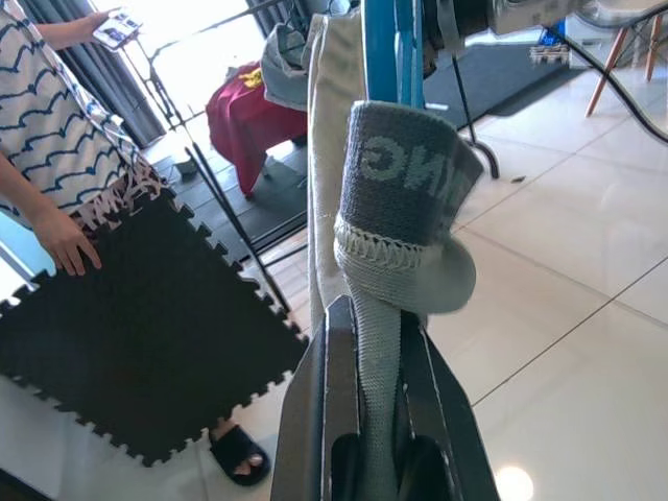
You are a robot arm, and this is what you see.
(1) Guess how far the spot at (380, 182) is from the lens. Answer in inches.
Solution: 2.9 inches.
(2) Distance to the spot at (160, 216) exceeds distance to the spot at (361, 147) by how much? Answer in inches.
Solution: 32.4 inches.
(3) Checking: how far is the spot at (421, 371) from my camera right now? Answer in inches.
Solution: 2.9 inches.
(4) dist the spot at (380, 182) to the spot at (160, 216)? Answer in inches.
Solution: 35.8 inches.
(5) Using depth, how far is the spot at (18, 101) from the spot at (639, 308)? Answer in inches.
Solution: 57.9 inches.
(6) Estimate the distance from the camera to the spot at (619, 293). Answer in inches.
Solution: 42.9 inches.
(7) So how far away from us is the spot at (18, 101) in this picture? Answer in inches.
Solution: 33.9 inches.
